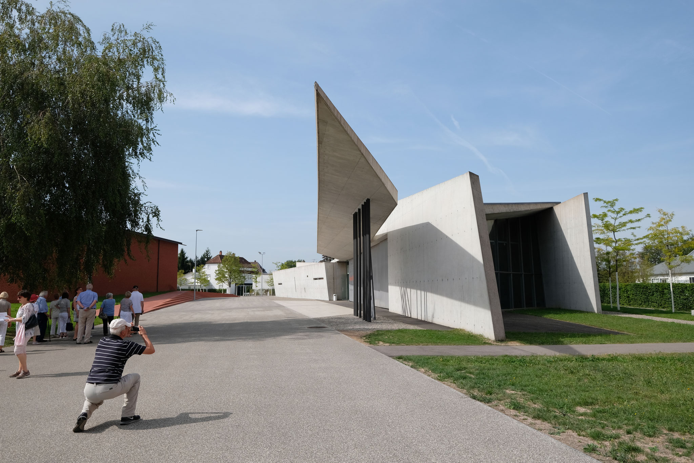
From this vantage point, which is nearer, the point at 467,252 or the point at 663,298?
the point at 467,252

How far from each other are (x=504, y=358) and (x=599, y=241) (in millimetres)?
20203

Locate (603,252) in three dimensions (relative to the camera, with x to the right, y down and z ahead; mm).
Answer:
(16844, 1358, 30000)

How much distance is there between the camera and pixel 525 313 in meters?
23.2

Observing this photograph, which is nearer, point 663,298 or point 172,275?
point 663,298

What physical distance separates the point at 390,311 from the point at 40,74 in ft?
66.1

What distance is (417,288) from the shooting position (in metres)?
21.1

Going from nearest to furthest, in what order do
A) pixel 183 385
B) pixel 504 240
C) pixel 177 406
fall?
pixel 177 406
pixel 183 385
pixel 504 240

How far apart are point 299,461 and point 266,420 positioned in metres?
1.36

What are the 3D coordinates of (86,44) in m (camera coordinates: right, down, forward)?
(-8.34, -5.99, 14.61)

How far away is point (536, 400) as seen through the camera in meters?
6.18

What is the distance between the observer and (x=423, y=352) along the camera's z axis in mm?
10609

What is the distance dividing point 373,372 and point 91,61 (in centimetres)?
1262

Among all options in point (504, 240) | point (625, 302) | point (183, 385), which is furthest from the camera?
point (625, 302)

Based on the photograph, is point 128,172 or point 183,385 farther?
point 128,172

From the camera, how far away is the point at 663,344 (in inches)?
495

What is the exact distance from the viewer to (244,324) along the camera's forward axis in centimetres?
1852

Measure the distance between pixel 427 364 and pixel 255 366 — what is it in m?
3.36

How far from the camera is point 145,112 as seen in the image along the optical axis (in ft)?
50.6

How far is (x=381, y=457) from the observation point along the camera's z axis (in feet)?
13.5

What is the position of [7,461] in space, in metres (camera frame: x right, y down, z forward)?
(-2.99, 2.03, 4.03)

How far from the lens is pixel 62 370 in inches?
344

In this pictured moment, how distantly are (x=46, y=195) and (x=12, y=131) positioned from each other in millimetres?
1936
